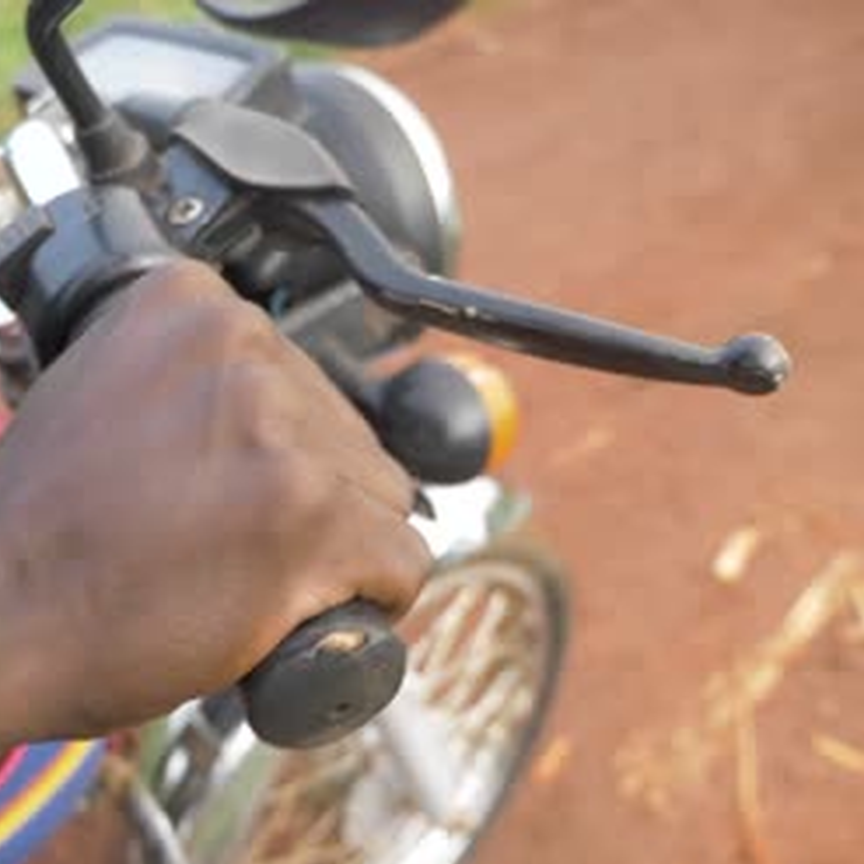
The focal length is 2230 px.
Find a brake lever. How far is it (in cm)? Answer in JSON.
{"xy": [529, 316], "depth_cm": 59.2}
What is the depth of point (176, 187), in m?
0.68
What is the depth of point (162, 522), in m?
0.58
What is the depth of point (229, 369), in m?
0.59
